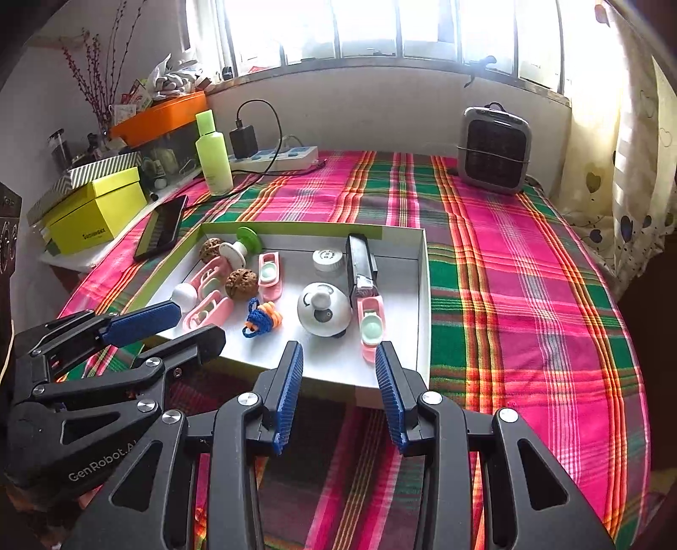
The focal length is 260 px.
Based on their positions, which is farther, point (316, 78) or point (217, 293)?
point (316, 78)

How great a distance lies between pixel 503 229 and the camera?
0.889 feet

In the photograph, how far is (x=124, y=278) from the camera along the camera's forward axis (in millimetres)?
271

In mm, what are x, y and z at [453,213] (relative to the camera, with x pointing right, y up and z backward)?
(150, 91, -302)

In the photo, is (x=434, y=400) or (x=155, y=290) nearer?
(x=434, y=400)

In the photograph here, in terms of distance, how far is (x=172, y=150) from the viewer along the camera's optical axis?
48.8cm

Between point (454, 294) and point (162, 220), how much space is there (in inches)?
16.66

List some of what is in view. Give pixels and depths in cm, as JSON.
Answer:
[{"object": "plaid tabletop", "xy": [507, 262], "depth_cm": 22.8}]

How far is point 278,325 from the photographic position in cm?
19.7

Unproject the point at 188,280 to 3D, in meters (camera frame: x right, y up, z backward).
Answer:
(-0.158, 0.004, -0.247)

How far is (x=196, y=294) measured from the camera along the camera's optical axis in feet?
0.71

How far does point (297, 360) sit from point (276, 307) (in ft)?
0.36

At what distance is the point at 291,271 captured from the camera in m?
0.24

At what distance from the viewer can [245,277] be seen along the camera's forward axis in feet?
0.69

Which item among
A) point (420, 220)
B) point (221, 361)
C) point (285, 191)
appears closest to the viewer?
point (221, 361)

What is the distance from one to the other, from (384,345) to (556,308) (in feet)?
0.65

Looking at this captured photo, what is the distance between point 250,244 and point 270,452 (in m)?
0.21

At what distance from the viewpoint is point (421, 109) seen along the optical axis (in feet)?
1.53
